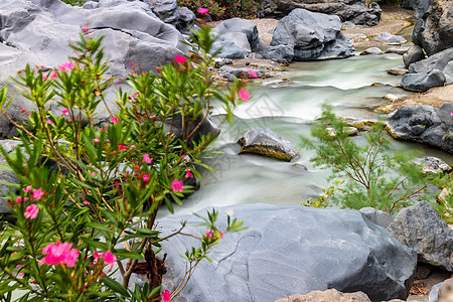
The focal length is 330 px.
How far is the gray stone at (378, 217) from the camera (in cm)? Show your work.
Opposite edges: (359, 209), (390, 223)
Actual size ≈ 35.8 cm
Size in pixels = √((390 - 359)² + (223 - 209)²) = 34 px
Depth = focal length × actual size / size in pixels = 330 × 35.8 / 34 = 347.5 cm
